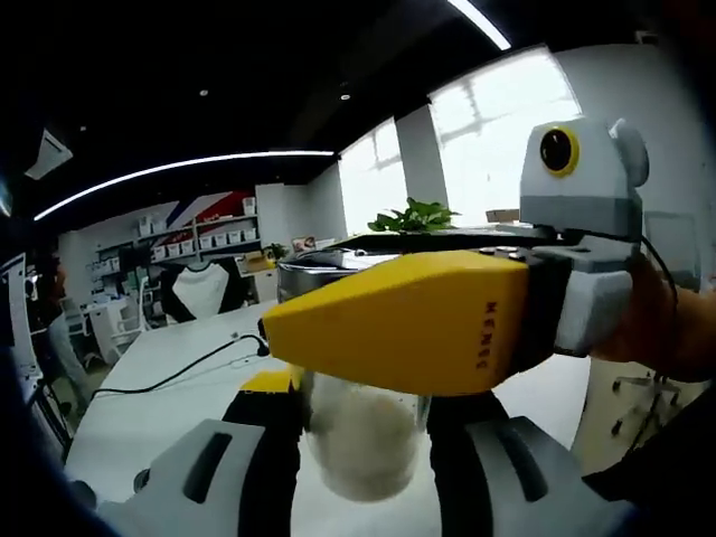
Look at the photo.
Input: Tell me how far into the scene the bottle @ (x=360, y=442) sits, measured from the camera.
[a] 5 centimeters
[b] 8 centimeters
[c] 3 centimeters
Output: [b] 8 centimeters
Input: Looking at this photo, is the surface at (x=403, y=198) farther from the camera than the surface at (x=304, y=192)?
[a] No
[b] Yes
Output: [a] No
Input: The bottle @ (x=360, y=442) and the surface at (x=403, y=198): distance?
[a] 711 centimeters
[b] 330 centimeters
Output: [b] 330 centimeters
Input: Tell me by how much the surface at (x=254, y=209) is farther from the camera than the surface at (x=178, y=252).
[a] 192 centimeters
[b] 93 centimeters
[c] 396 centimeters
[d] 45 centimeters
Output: [b] 93 centimeters
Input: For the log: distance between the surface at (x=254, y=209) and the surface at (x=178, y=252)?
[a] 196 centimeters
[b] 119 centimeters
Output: [a] 196 centimeters
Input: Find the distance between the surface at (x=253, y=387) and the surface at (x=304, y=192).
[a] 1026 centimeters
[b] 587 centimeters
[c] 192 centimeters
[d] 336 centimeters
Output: [b] 587 centimeters
